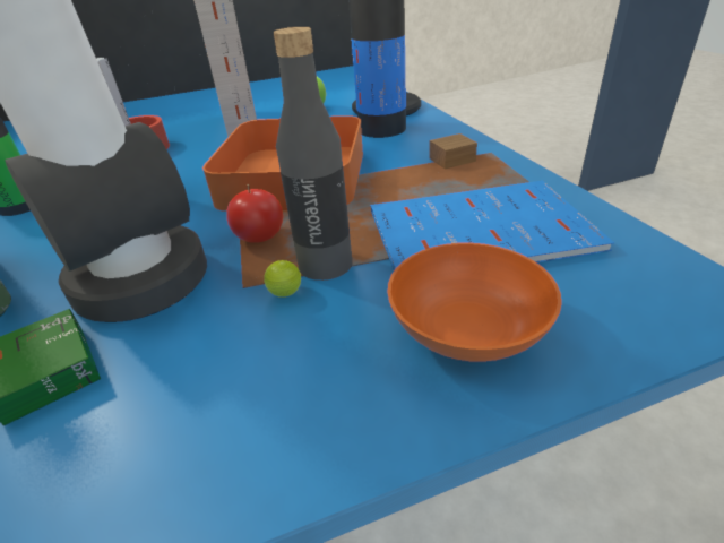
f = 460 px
Please verify whether the lens is less than 40 centimetres from the book @ column 490, row 221. Yes or no? no
Camera distance of the point at column 343, row 274? 48.9 centimetres
What's the distance to the block @ column 453, row 151 from the camera position? 67.2 centimetres
Distance, the bottle @ column 310, row 163 to the point at column 51, row 352? 27.1 centimetres
Give me the range from the camera to the bowl @ column 474, row 300. 43.7 centimetres
So which is further, the point at column 235, row 141 or the point at column 51, row 352? the point at column 235, row 141
How far back from the lens is the bottle @ column 310, row 163? 40.7 centimetres
What's the camera depth reading for the point at column 155, row 360? 40.8 centimetres
